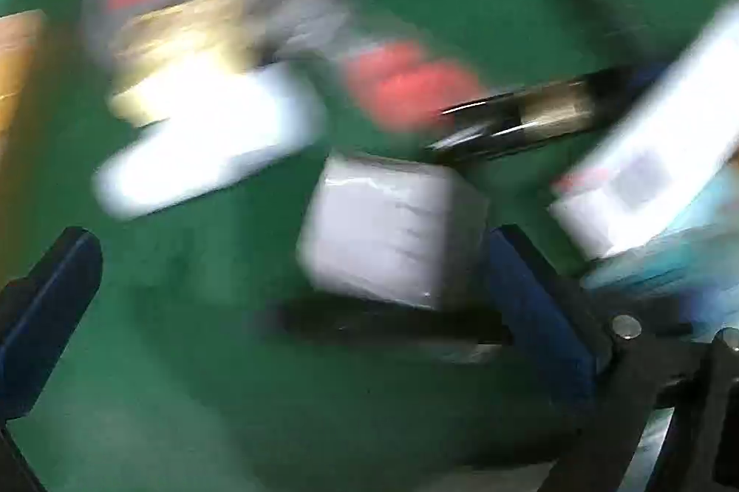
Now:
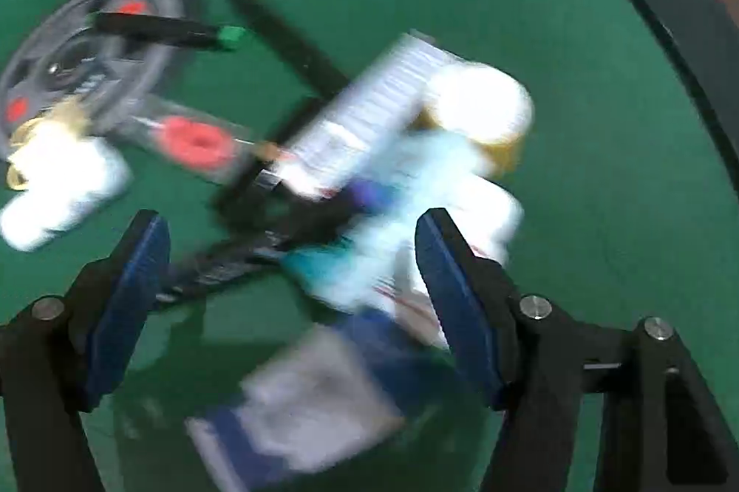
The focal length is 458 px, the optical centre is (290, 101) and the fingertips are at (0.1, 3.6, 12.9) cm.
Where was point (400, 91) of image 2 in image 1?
out of view
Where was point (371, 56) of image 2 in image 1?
[686, 9]
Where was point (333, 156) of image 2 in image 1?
[649, 190]
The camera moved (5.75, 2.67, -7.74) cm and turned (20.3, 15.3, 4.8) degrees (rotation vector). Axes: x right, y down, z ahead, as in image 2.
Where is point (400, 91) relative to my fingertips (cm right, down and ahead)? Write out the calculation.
Same point in image 1: out of view, so can't triangulate
Estimated depth: about 19.0 cm
Right of the camera = (x - centre x) * depth / focal length = (400 - 290) * 19.0 / 458 = 4.6 cm
Down from the camera = (y - centre y) * depth / focal length = (91 - 101) * 19.0 / 458 = -0.4 cm
From the fingertips = (right, down, depth) - fingertips = (4.6, -0.4, 19.0) - (0.1, 3.6, 12.9) = (4.5, -4.0, 6.1) cm
Is that point where the fingertips would close? no
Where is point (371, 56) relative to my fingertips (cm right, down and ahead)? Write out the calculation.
Same point in image 1: (686, 9)
Lens distortion: too large to triangulate
Estimated depth: about 24.5 cm
Right of the camera = (x - centre x) * depth / focal length = (371 - 290) * 24.5 / 458 = 4.3 cm
Down from the camera = (y - centre y) * depth / focal length = (56 - 101) * 24.5 / 458 = -2.4 cm
From the fingertips = (right, down, depth) - fingertips = (4.3, -2.4, 24.5) - (0.1, 3.6, 12.9) = (4.2, -6.0, 11.6) cm
Is that point where the fingertips would close? no
